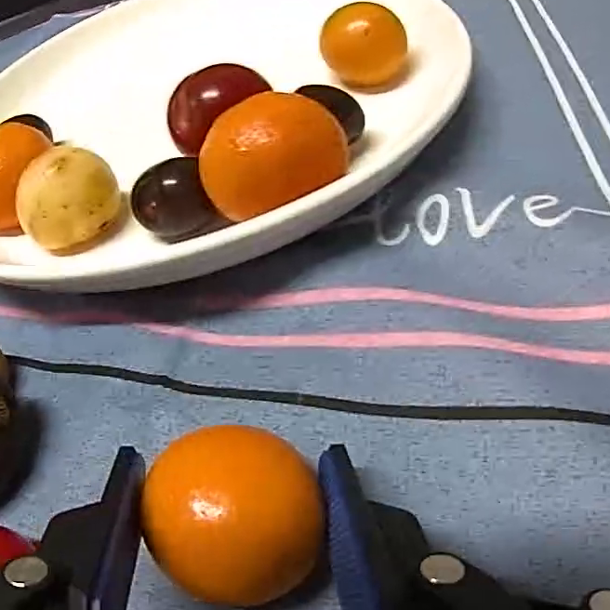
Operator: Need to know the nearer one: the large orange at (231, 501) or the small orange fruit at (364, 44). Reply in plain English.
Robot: Between the small orange fruit at (364, 44) and the large orange at (231, 501), the nearer to the camera turns out to be the large orange.
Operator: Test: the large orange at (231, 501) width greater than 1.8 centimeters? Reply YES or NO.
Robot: YES
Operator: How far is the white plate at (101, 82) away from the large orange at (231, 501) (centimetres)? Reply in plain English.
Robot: Between the white plate at (101, 82) and the large orange at (231, 501), the distance is 27.5 centimeters.
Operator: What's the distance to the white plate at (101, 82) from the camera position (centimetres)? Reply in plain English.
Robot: The photo places the white plate at (101, 82) at a depth of 30.3 centimeters.
